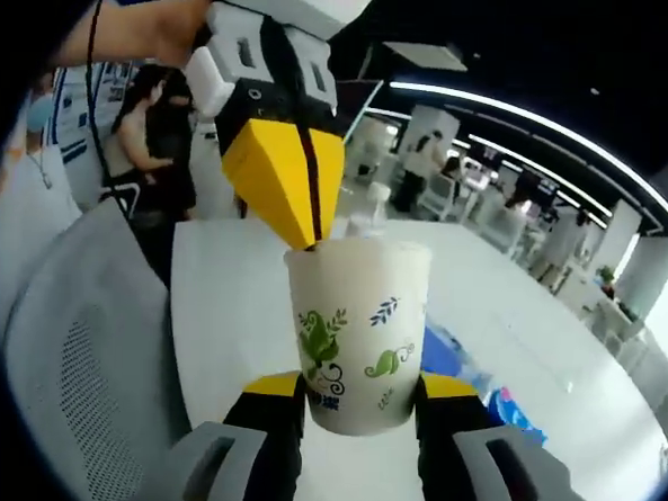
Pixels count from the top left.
camera-to-spot at pixel <522, 247> distance	226.9 centimeters.
the spot at pixel <463, 136> z-depth	413.0 centimeters.
the spot at pixel <207, 238> range from camera	42.8 centimeters.
the spot at pixel <348, 266> depth value	7.5 centimeters.
dist the spot at pixel <463, 136> to the spot at pixel <207, 238>	534.0 centimeters.
